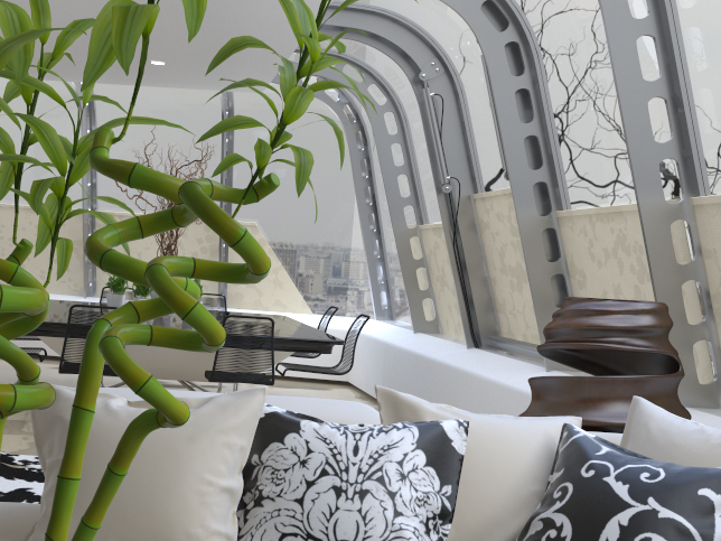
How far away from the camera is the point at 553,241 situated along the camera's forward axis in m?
6.45

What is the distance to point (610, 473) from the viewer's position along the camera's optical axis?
2335 mm

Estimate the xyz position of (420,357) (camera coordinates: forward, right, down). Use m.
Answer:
(8.22, 0.49, 0.72)

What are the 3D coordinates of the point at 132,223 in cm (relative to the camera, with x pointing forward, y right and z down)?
(93, -22, -4)

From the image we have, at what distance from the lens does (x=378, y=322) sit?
10867 mm

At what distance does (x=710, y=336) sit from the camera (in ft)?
16.1

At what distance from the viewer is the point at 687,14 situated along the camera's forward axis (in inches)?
183

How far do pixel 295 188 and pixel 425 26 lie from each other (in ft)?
12.7

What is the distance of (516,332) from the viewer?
7.47m

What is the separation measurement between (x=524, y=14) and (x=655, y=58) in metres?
1.38

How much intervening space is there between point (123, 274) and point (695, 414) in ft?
14.1

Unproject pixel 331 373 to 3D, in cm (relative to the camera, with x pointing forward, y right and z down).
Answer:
(780, -23, 81)

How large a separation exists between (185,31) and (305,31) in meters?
6.67

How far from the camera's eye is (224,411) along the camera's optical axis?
2.36 metres

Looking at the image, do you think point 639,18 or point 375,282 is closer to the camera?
point 639,18

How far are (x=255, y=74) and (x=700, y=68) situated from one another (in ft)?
15.5

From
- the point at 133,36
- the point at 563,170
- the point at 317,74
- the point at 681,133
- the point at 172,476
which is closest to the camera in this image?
the point at 133,36

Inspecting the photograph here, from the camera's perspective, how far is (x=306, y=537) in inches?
87.8

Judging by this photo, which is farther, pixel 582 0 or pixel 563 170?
pixel 563 170

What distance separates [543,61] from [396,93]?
10.1 feet

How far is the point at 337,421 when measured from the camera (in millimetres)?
2831

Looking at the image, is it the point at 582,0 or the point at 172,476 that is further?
the point at 582,0

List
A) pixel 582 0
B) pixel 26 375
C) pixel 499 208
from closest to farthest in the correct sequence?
pixel 26 375
pixel 582 0
pixel 499 208
